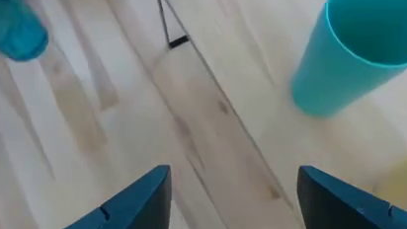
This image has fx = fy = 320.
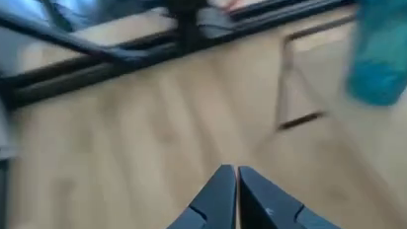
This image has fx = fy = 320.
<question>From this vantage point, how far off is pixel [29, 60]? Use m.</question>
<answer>~0.698 metres</answer>
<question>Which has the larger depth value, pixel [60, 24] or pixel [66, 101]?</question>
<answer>Pixel [60, 24]</answer>
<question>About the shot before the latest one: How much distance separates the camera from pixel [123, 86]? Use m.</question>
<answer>~0.503 metres</answer>
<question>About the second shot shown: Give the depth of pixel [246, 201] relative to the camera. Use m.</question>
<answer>~0.085 metres</answer>
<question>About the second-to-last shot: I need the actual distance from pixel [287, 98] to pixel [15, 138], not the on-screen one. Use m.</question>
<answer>~0.392 metres</answer>
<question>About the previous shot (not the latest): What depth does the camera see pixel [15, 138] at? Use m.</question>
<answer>~0.476 metres</answer>
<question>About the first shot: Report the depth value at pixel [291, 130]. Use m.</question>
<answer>~0.327 metres</answer>
